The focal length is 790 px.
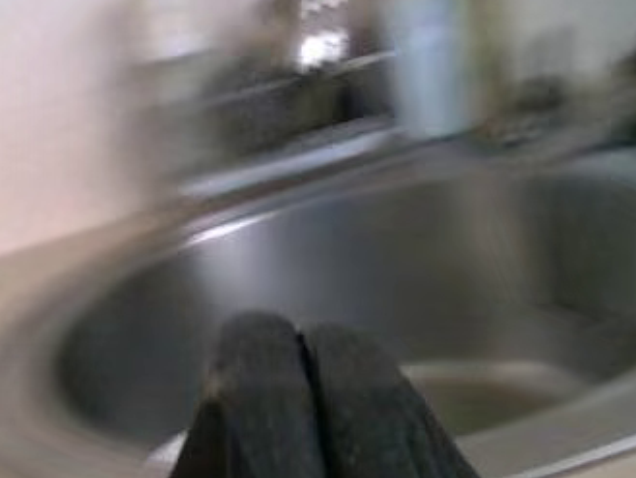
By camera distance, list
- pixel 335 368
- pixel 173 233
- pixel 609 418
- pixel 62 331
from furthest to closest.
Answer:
pixel 173 233, pixel 62 331, pixel 609 418, pixel 335 368

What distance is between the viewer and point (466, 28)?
2.060 feet

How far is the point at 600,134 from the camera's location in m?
0.599

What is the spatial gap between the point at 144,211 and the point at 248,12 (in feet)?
0.582

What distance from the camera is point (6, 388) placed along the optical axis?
0.369 metres

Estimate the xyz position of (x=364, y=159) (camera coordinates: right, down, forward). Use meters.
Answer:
(0.035, -0.061, 0.625)

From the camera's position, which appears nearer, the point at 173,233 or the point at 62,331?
the point at 62,331

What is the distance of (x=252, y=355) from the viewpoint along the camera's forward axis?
8.0cm

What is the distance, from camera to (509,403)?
0.558 meters

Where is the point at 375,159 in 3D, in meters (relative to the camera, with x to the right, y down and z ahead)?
(0.044, -0.061, 0.628)

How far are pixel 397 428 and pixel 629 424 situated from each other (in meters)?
0.198

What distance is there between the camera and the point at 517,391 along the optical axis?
571 mm

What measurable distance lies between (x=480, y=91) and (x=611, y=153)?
5.49 inches

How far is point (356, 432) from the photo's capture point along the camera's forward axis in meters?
0.069

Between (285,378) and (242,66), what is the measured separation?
1.760 ft

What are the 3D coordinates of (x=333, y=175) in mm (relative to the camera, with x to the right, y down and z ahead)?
(11, -49, 614)

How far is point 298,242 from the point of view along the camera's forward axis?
58.0 centimetres

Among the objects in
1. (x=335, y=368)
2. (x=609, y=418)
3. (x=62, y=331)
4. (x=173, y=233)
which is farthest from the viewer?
(x=173, y=233)

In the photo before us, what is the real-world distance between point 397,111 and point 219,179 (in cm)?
15.8

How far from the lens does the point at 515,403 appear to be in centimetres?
55.7

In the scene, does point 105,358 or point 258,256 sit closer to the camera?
point 105,358

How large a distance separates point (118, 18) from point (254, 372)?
57.2 centimetres

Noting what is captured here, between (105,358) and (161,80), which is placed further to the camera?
(161,80)
